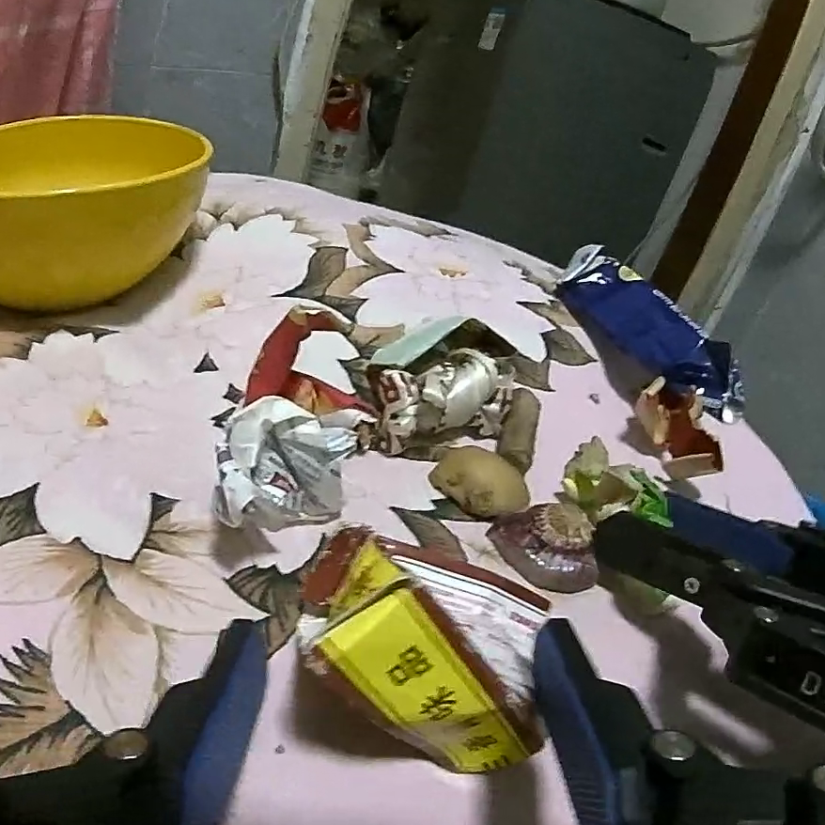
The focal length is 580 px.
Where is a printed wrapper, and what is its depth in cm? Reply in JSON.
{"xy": [419, 638], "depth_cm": 10.2}
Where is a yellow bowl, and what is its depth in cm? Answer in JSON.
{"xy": [49, 213], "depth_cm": 16.2}
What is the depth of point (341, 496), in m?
0.175
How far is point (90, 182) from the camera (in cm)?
25.1
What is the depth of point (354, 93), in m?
1.287
